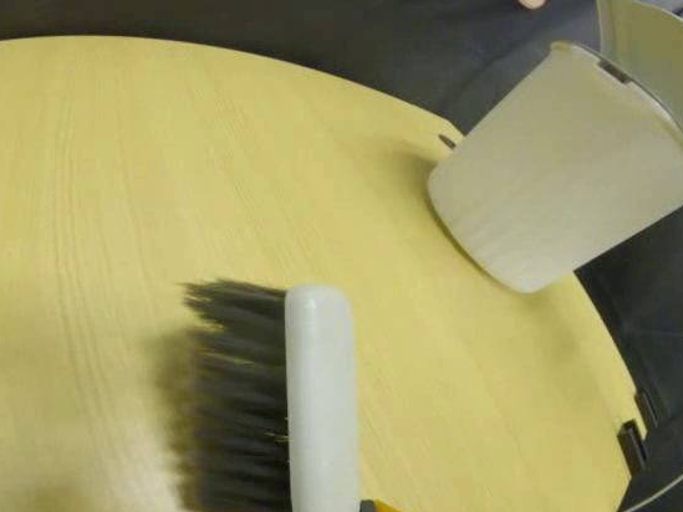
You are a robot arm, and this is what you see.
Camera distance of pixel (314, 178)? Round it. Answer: Depth: 34 cm.
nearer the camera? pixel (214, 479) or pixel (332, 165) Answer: Pixel (214, 479) is the nearer one.
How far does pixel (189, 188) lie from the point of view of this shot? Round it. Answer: 24 cm, roughly.
